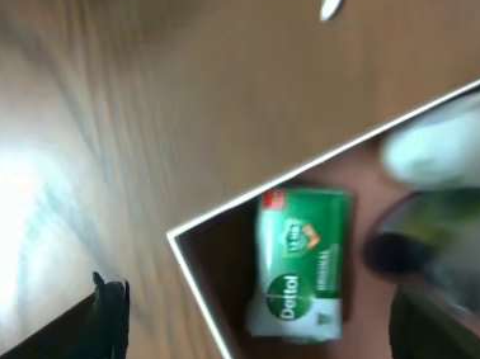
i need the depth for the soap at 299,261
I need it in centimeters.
23.4 centimeters
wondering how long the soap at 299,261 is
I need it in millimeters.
88 millimeters
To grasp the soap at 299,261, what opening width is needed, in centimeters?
5.0 centimeters
